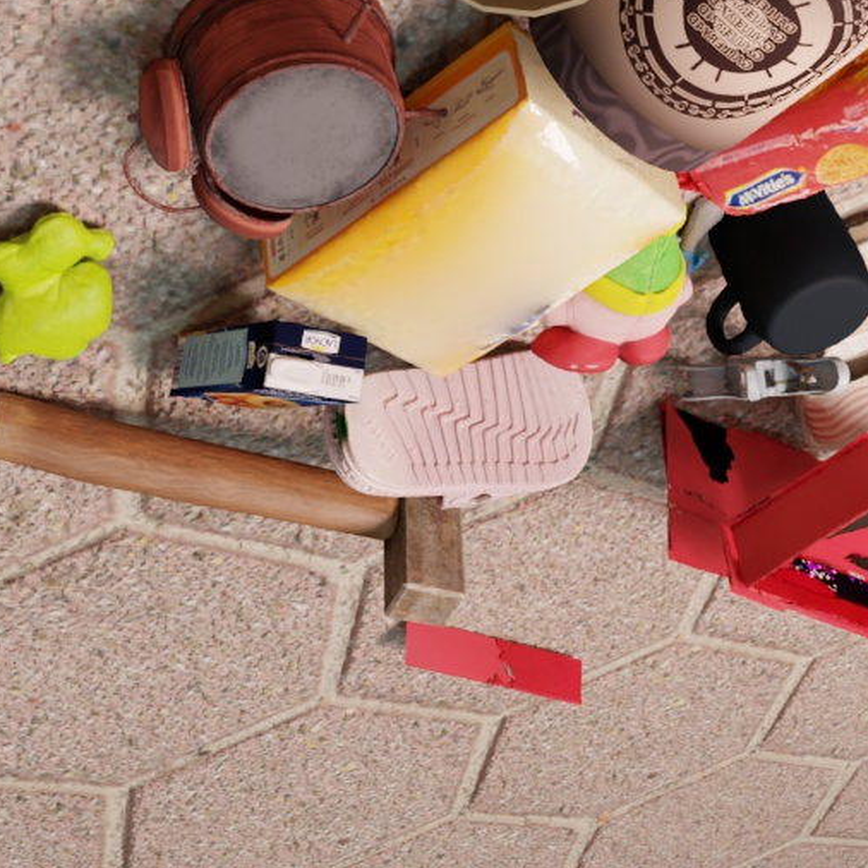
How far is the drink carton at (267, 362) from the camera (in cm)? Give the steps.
Edges: (177, 362), (365, 362)
Real size across the view ≈ 11.0 cm
Size in pixels = 365 - 177 = 188 px
Focal length ≈ 1570 px
Depth = focal length · real size / size in pixels = 1570 · 11.0 / 188 = 91.9 cm
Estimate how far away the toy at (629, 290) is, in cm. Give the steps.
Edges: (534, 353), (721, 212)
Real size across the view ≈ 14.8 cm
Size in pixels = √((721 - 534)² + (353 - 212)²) = 234 px
Depth = focal length · real size / size in pixels = 1570 · 14.8 / 234 = 99.3 cm
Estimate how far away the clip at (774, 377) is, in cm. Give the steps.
Edges: (683, 382), (851, 373)
Real size across the view ≈ 11.6 cm
Size in pixels = √((851 - 683)² + (382 - 373)²) = 168 px
Depth = focal length · real size / size in pixels = 1570 · 11.6 / 168 = 108.4 cm
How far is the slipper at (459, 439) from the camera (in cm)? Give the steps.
Edges: (328, 453), (593, 414)
Real size across the view ≈ 17.2 cm
Size in pixels = √((593 - 328)² + (453 - 414)²) = 268 px
Depth = focal length · real size / size in pixels = 1570 · 17.2 / 268 = 100.8 cm
